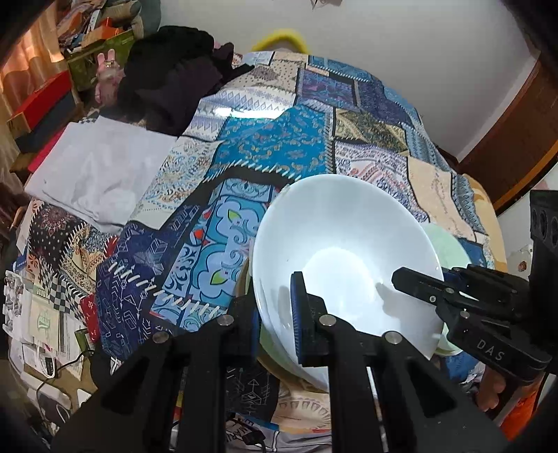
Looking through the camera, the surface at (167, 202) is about 0.272 meters away.
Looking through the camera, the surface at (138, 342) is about 0.155 meters away.
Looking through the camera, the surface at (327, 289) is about 0.150 meters away.
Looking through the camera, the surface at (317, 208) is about 0.149 meters away.
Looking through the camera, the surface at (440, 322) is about 0.108 meters away.
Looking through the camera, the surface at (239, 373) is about 0.152 meters away.
